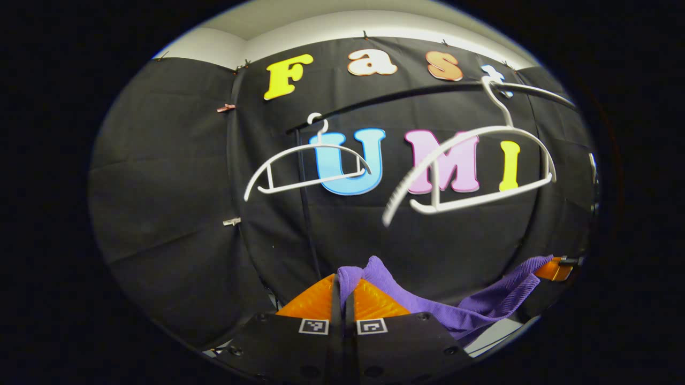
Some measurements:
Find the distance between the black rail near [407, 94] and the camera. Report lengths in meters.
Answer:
approximately 0.215 m
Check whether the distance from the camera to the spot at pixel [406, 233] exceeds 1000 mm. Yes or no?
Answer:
no
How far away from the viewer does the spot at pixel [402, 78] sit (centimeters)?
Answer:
approximately 57.4 cm
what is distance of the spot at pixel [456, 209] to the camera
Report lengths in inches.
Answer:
approximately 25.4 in
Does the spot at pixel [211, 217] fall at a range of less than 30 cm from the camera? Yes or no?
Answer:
no
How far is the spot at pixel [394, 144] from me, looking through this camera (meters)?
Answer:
approximately 0.653 m
